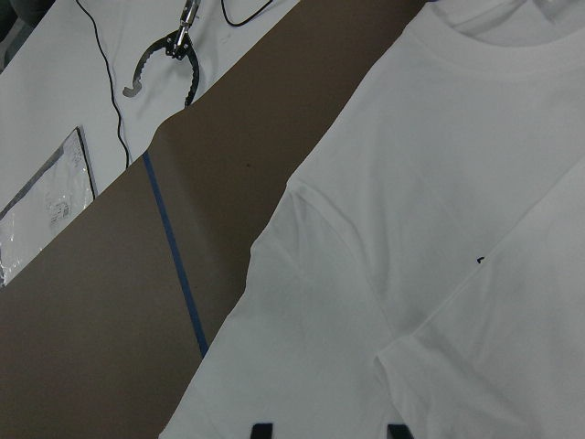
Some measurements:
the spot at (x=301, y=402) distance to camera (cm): 34
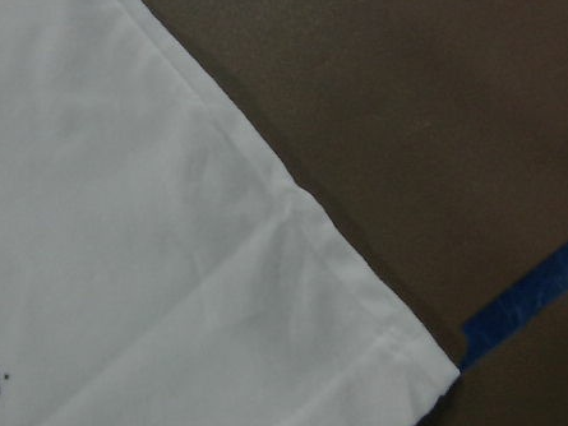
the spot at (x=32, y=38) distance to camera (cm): 21
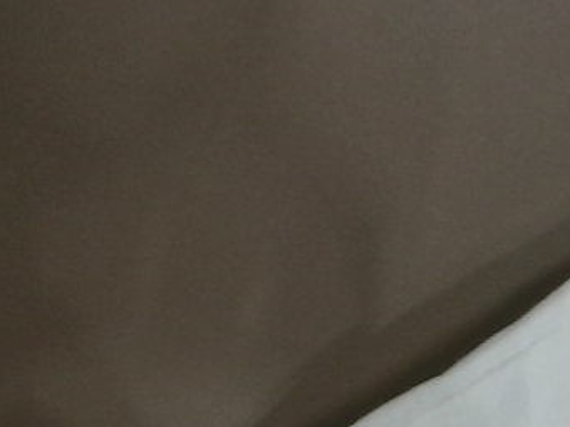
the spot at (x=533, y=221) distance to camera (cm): 19
